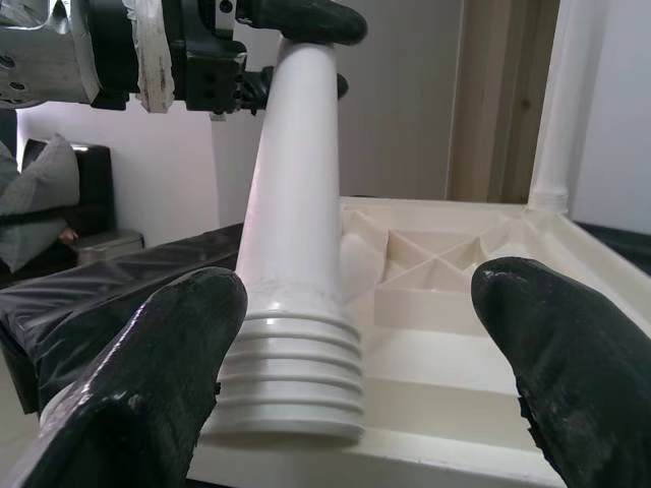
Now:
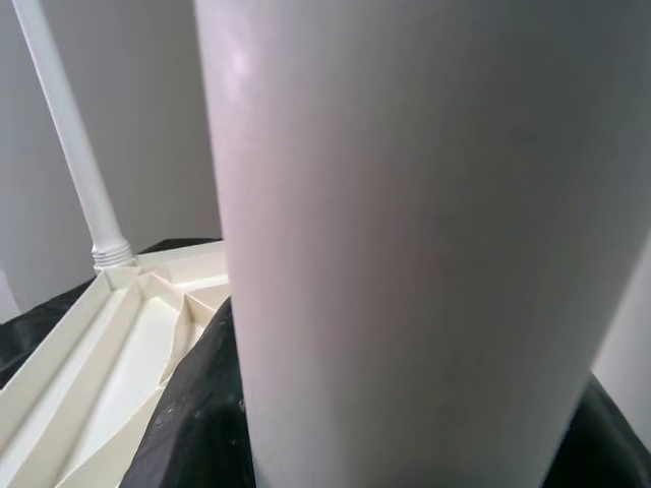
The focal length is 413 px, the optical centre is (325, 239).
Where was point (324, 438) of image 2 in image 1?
out of view
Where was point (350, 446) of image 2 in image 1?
out of view
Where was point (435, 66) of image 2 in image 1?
out of view
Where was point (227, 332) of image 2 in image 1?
on the gripper
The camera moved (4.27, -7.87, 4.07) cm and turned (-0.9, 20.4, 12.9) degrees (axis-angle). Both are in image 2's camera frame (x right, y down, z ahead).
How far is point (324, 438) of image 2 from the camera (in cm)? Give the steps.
Same point in image 1: out of view, so can't triangulate
Depth ≈ 6.0 cm
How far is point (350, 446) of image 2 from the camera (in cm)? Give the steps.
Same point in image 1: out of view, so can't triangulate
Depth ≈ 6.0 cm
